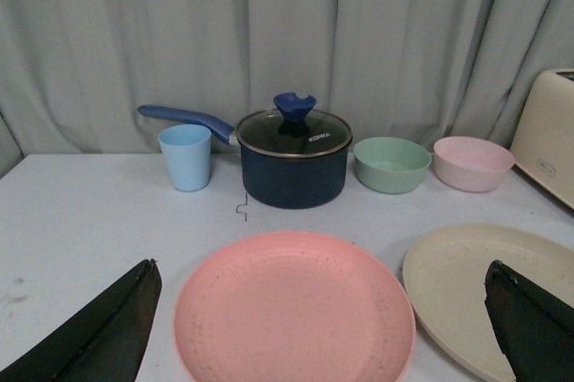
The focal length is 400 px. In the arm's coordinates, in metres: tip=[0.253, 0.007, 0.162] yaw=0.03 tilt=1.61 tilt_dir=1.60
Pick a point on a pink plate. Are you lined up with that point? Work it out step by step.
Pink plate: at (292, 330)
Going straight down, the gripper lands: below the picture
Offset right in the picture ≈ 0.012 m
Offset up in the picture ≈ 0.201 m
Picture right, in the arm's axes = (cos(yaw), sin(yaw)) = (cos(0.03), sin(0.03)) = (1.000, 0.030)
Picture up, in the arm's axes = (-sin(yaw), cos(yaw)) = (-0.030, 1.000)
Move = offset right · picture right + offset up · picture up = 0.012 · (1.000, 0.030) + 0.201 · (-0.030, 1.000) = (0.006, 0.201) m
New position = tip + move = (0.253, 0.007) + (0.006, 0.201) = (0.259, 0.208) m
Distance to move = √(0.006² + 0.201²) = 0.201 m
Lined up (within 0.02 m)? 0.201 ≥ 0.02, so no
